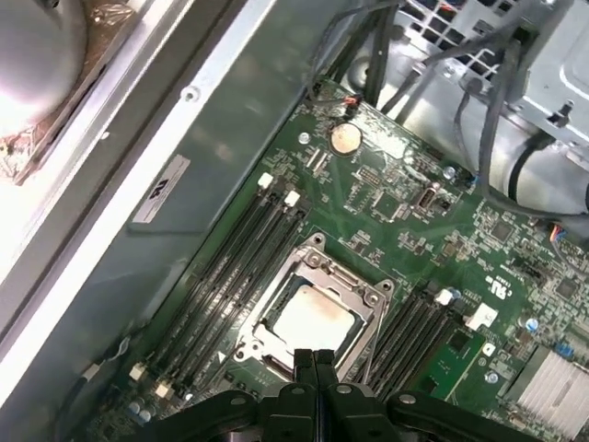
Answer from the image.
For this image, determine the depth of the cpu cover at pixel (342, 279). Report lengths in centimetres.
Answer:
24.0
Give the depth of the spot at pixel (492, 404) relative to the camera. Report lengths in centimetres.
Answer:
24.3
Of the spot at pixel (160, 92) and the spot at pixel (402, 332), which is a longer way from the camera?
Answer:
spot at pixel (402, 332)
What distance is the spot at pixel (397, 133) from the camera at? Report lengths in centimetres.
Answer:
24.8
Please estimate how far the cpu cover at pixel (342, 279) lies from the spot at pixel (402, 332). Report lengths in centimetres.
Answer:
5.4
Camera-wise, the spot at pixel (297, 113) or the spot at pixel (521, 40), which is closer?
Answer:
spot at pixel (521, 40)
Compute the depth of the spot at pixel (212, 325) in camera coordinates. Report lengths in centimetres.
Answer:
24.5
